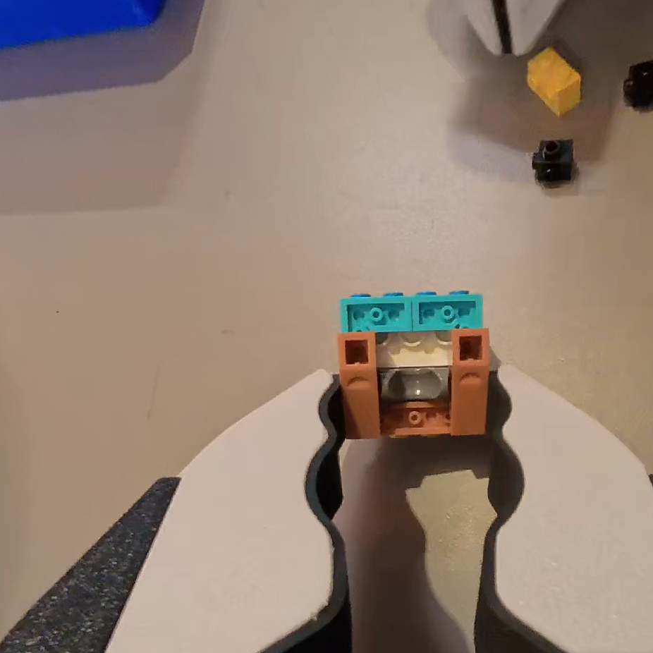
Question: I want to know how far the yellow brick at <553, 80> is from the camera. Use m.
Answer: 0.174 m

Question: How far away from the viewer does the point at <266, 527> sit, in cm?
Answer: 8.2 cm

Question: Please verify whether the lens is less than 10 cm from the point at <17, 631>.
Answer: yes

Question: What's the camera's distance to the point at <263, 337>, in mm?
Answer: 188 mm

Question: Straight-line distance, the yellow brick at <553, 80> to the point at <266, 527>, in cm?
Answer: 15.7 cm

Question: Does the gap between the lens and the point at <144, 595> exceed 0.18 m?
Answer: no

